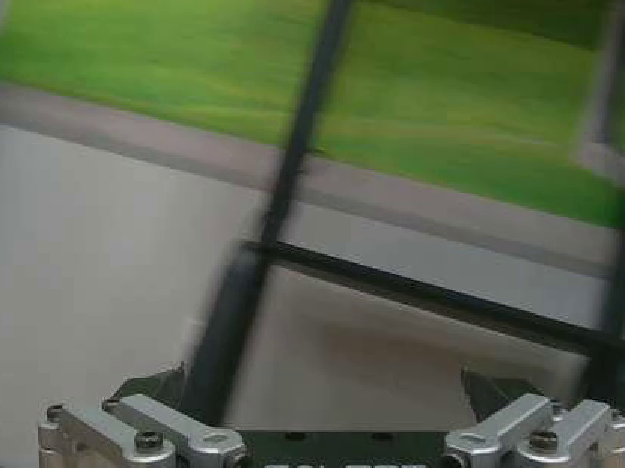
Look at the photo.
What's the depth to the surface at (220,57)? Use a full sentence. The depth of the surface at (220,57) is 110.2 centimeters.
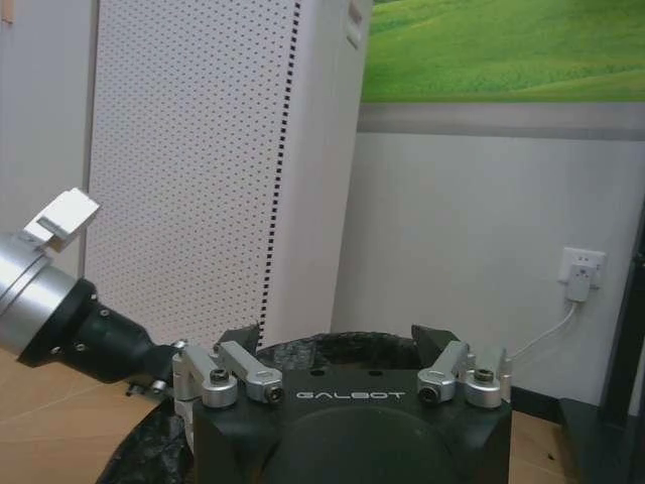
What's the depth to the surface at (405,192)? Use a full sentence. The depth of the surface at (405,192) is 110.3 centimeters.
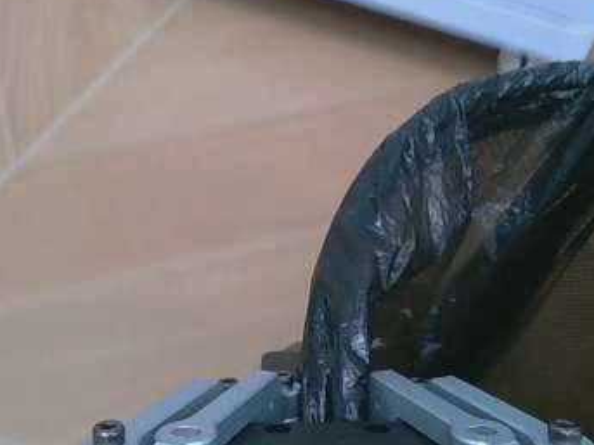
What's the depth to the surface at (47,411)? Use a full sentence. The depth of the surface at (47,411) is 43.7 centimeters.
